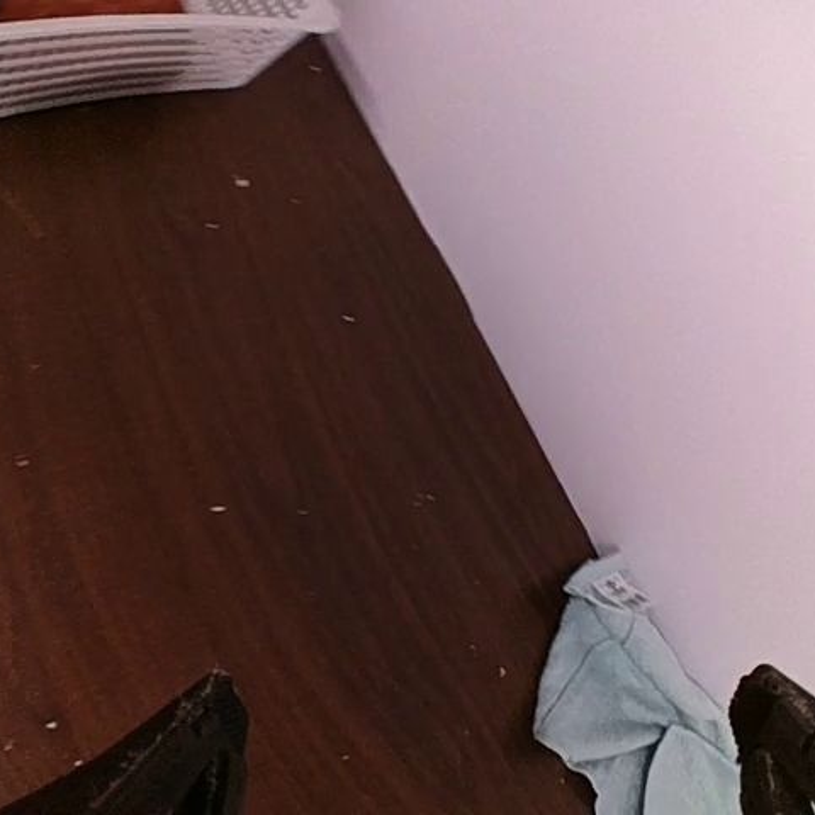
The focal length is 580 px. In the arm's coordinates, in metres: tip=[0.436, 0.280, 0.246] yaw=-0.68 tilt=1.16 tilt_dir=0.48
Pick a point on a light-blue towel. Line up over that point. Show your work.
Light-blue towel: at (622, 713)
Going straight down, the gripper lands at: (185, 705)
Gap right in the image ≈ 0.334 m
Gap up in the image ≈ 0.012 m
Image right, in the arm's axes = (cos(yaw), sin(yaw)) = (cos(-0.68), sin(-0.68)) = (0.778, -0.629)
Image up, in the arm's axes = (-sin(yaw), cos(yaw)) = (0.629, 0.778)
Move = gap right · image right + gap up · image up = 0.334 · (0.778, -0.629) + 0.012 · (0.629, 0.778) = (0.267, -0.201) m
New position = tip + move = (0.436, 0.280) + (0.267, -0.201) = (0.703, 0.079) m
Distance to move = √(0.267² + (-0.201)²) = 0.334 m
Lined up before moving (within 0.02 m)? 0.334 ≥ 0.02, so no
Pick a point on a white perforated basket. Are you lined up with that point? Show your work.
White perforated basket: at (131, 63)
Going straight down, the gripper lands at: (185, 705)
Gap right in the image ≈ -0.171 m
Gap up in the image ≈ 0.348 m
Image right, in the arm's axes = (cos(yaw), sin(yaw)) = (cos(-0.68), sin(-0.68)) = (0.778, -0.629)
Image up, in the arm's axes = (-sin(yaw), cos(yaw)) = (0.629, 0.778)
Move = gap right · image right + gap up · image up = -0.171 · (0.778, -0.629) + 0.348 · (0.629, 0.778) = (0.086, 0.378) m
New position = tip + move = (0.436, 0.280) + (0.086, 0.378) = (0.522, 0.658) m
Distance to move = √(0.086² + 0.378²) = 0.388 m
Lined up (within 0.02 m)? 0.388 ≥ 0.02, so no
